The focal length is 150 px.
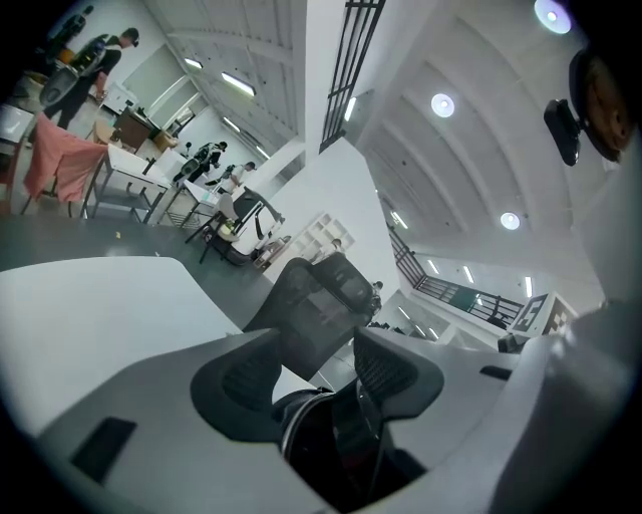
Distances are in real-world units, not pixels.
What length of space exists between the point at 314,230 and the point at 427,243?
21.516 feet

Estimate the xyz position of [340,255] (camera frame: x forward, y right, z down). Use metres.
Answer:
(0.720, 0.107, 0.018)

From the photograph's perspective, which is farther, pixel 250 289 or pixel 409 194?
pixel 409 194

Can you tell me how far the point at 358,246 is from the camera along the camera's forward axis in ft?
11.595

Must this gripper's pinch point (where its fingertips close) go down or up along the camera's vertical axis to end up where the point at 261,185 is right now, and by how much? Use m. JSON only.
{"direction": "up", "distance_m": 1.263}

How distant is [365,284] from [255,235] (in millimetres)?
1918

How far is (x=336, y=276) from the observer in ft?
2.329

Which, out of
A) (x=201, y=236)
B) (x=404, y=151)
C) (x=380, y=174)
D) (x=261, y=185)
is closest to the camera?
(x=201, y=236)

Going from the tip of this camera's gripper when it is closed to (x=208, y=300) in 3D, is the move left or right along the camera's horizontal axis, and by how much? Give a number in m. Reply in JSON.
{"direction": "left", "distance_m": 0.332}

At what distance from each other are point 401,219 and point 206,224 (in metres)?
8.218

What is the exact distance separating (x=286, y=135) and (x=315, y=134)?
900 millimetres

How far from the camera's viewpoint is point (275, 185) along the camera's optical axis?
211.85 inches

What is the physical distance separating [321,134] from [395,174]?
4.453 m

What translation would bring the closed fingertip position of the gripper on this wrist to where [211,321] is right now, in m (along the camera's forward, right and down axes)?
(0.224, -0.292, 0.133)

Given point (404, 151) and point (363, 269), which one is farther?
point (404, 151)

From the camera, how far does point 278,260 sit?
2.958 meters

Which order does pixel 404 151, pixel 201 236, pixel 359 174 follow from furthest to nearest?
pixel 404 151 → pixel 359 174 → pixel 201 236

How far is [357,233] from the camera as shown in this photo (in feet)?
11.535

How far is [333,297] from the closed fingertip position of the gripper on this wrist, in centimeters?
63.6

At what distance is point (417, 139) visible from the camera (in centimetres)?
377.6

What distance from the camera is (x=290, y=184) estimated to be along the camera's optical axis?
3400 mm

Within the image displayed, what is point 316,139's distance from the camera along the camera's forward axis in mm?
2662

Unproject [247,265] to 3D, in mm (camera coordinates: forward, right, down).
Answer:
(2599, -1281, 252)

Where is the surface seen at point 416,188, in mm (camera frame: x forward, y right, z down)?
(5267, 3997, -2573)

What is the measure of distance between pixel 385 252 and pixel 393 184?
4279 millimetres

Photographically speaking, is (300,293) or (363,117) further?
(363,117)

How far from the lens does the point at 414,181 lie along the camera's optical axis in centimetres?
511.4
